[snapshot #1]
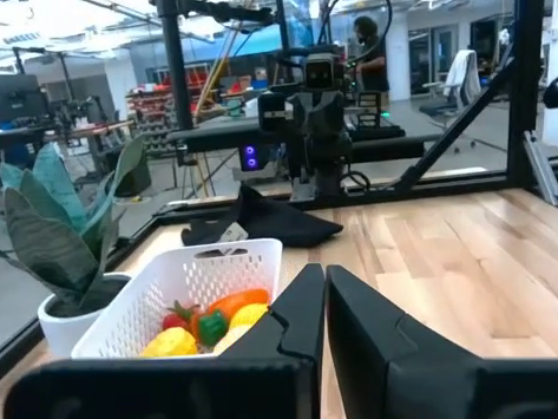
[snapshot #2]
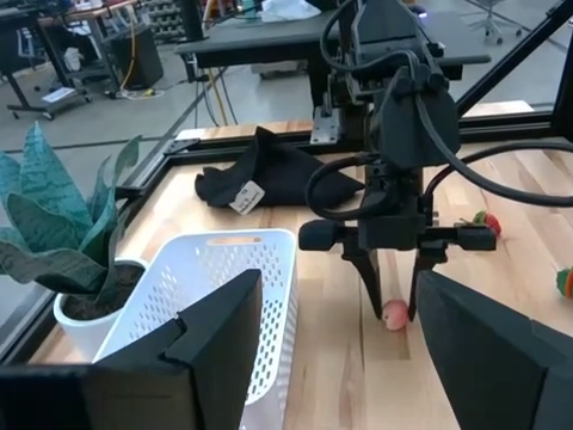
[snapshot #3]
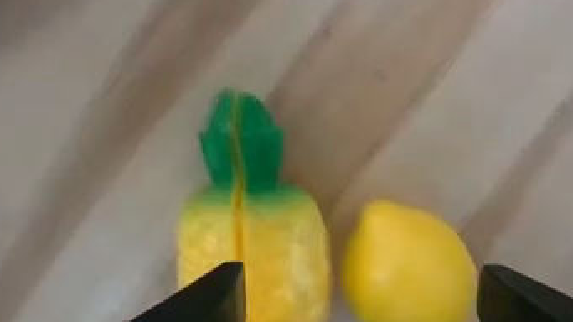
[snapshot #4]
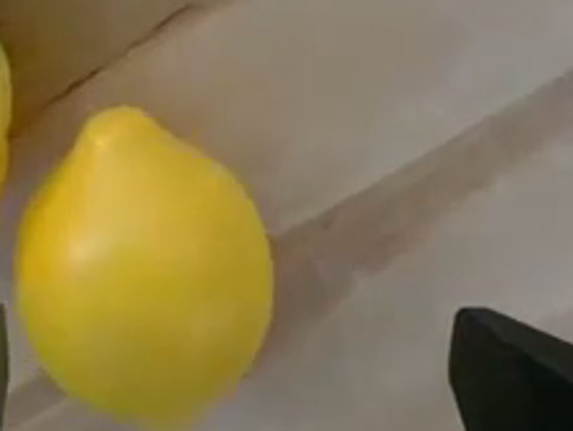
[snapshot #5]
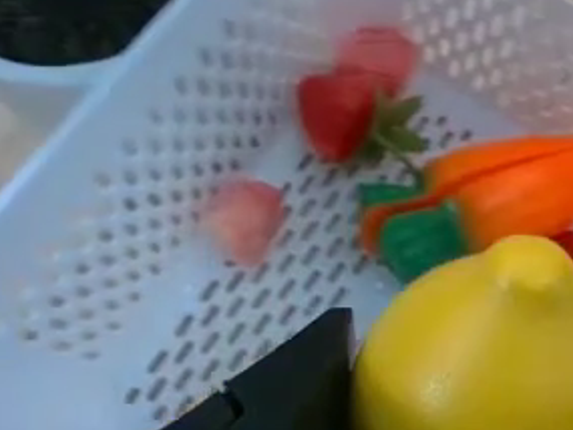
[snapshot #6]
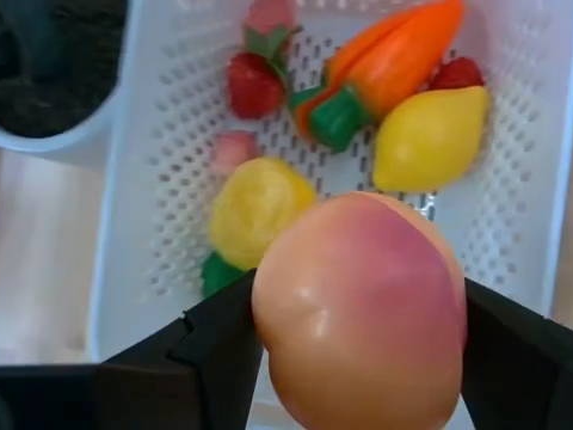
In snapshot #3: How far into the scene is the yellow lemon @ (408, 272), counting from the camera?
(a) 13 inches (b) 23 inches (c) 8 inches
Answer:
c
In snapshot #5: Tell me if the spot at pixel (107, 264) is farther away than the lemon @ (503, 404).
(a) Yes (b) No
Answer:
a
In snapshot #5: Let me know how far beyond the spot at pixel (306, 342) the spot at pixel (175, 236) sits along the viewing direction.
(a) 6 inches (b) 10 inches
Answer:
a
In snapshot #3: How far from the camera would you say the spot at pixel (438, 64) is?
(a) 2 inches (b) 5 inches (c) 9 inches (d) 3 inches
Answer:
c
